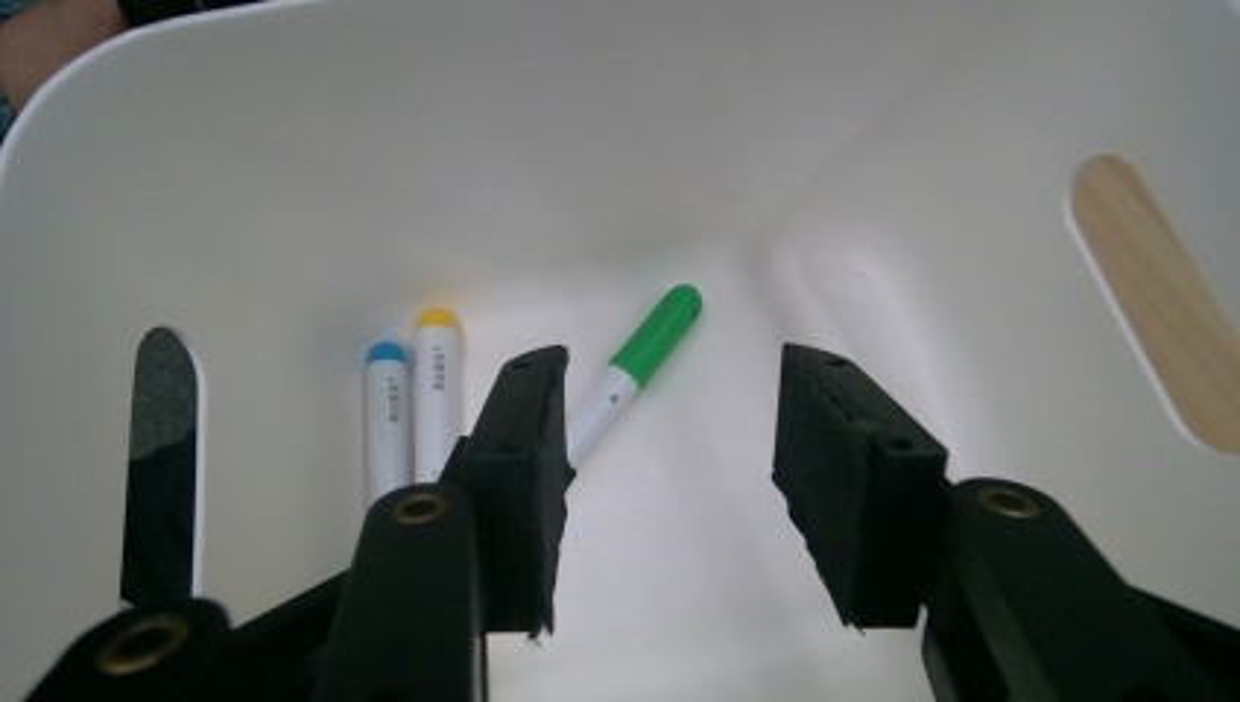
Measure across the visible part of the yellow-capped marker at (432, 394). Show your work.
True span ~ 1.7 cm
Edge pixels: (413, 394), (460, 394)
Apparent span = 460 - 413 = 47 px
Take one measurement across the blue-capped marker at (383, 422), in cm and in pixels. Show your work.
True span ~ 1.7 cm
Edge pixels: (364, 422), (410, 422)
Apparent span = 410 - 364 = 46 px
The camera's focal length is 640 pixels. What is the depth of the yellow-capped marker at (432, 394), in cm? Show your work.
Depth = focal length * true span / apparent span = 640 * 1.7 / 47 = 23.1 cm
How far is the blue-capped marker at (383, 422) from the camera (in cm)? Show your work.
Depth = focal length * true span / apparent span = 640 * 1.7 / 46 = 23.7 cm
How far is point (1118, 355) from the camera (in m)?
0.174
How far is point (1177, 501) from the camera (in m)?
0.165
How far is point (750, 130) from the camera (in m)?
0.209
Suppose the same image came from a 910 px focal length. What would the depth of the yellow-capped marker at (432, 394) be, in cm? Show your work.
Depth = focal length * true span / apparent span = 910 * 1.7 / 47 = 32.9 cm
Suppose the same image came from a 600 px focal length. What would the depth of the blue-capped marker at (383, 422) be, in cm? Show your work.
Depth = focal length * true span / apparent span = 600 * 1.7 / 46 = 22.2 cm
